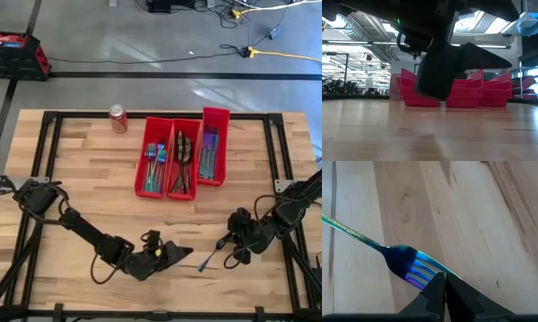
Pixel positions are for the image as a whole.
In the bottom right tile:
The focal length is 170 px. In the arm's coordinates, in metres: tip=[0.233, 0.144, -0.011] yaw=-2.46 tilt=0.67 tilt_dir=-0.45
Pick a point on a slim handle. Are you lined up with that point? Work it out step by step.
Slim handle: at (344, 227)
Going straight down, the gripper lands at: (448, 280)
Gap right in the picture ≈ -0.095 m
Gap up in the picture ≈ 0.050 m
Picture right, in the arm's axes = (cos(yaw), sin(yaw)) = (cos(-2.46), sin(-2.46)) = (-0.777, -0.630)
Picture up, in the arm's axes = (-sin(yaw), cos(yaw)) = (0.630, -0.777)
Move = gap right * picture right + gap up * picture up = -0.095 * (-0.777, -0.630) + 0.050 * (0.630, -0.777) = (0.105, 0.021) m
Goal = tip + move = (0.233, 0.144) + (0.105, 0.021) = (0.338, 0.165) m
Distance to move = sqrt(0.105^2 + 0.021^2) = 0.107 m
Lined up (within 0.02 m)? 0.107 >= 0.02, so no
